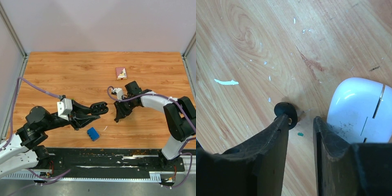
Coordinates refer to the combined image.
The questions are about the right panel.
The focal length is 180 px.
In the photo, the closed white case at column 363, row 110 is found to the right of the gripper.
